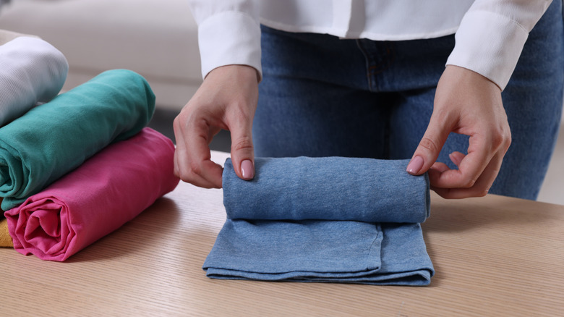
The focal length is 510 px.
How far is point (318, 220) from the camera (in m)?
0.558
